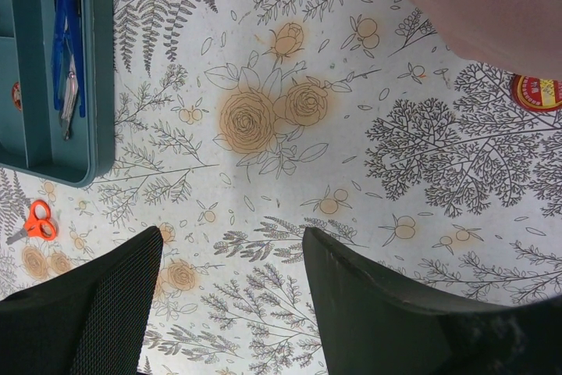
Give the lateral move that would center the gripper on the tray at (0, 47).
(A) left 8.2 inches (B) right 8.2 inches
A
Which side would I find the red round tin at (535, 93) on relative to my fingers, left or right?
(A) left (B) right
B
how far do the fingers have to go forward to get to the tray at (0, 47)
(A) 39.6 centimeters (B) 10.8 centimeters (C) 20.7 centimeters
C
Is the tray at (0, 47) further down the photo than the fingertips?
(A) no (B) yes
A
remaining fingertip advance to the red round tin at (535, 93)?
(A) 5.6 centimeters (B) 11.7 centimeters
A
